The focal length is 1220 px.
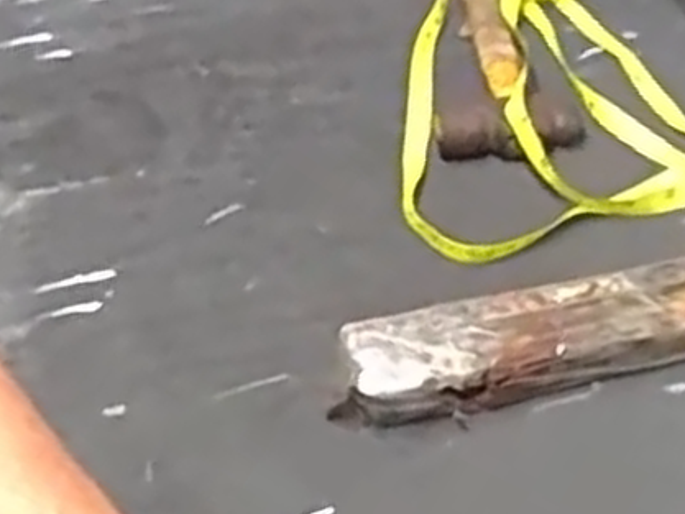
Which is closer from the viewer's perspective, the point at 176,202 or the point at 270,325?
the point at 270,325

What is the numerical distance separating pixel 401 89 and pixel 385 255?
0.391 feet

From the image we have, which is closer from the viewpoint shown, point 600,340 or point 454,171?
point 600,340

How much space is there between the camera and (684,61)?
66.4 centimetres

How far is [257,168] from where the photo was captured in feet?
2.072

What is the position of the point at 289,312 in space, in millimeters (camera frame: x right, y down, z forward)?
(-24, 26, 559)

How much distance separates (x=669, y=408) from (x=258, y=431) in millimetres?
180

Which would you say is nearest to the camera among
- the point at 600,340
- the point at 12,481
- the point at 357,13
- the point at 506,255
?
the point at 12,481

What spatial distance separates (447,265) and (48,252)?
190mm

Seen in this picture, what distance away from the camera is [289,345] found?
54.7cm

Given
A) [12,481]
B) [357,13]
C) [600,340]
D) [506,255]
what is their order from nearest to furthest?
1. [12,481]
2. [600,340]
3. [506,255]
4. [357,13]

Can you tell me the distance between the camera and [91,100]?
25.72 inches

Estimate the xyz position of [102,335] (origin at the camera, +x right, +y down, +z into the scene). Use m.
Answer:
(-0.108, 0.036, 0.562)

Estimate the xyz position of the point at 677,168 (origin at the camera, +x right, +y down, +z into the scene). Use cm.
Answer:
(17.1, -4.6, 61.2)

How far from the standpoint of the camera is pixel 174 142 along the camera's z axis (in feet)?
2.123

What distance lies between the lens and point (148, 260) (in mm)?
587

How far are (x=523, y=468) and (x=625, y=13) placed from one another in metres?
0.314

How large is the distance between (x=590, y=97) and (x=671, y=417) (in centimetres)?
19.8

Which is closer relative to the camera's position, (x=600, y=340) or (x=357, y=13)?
(x=600, y=340)

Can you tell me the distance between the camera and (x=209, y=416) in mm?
532

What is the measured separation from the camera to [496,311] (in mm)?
524

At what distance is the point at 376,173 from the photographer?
621 millimetres

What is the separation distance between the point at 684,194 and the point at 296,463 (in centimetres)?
24.3
